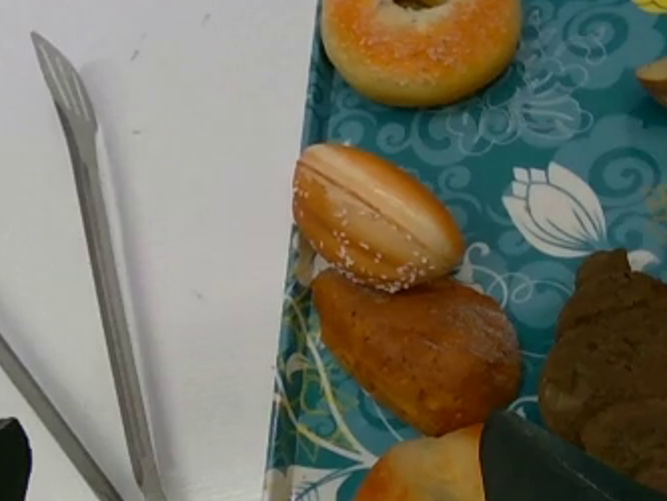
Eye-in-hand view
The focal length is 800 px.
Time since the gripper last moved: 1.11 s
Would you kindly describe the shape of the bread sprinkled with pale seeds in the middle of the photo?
It is an elongated oval with lengthwise grooves.

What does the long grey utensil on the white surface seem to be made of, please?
Shiny metal

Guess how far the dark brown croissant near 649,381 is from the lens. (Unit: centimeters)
25.2 centimeters

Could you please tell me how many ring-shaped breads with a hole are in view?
Just one

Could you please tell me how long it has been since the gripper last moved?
1.11 s

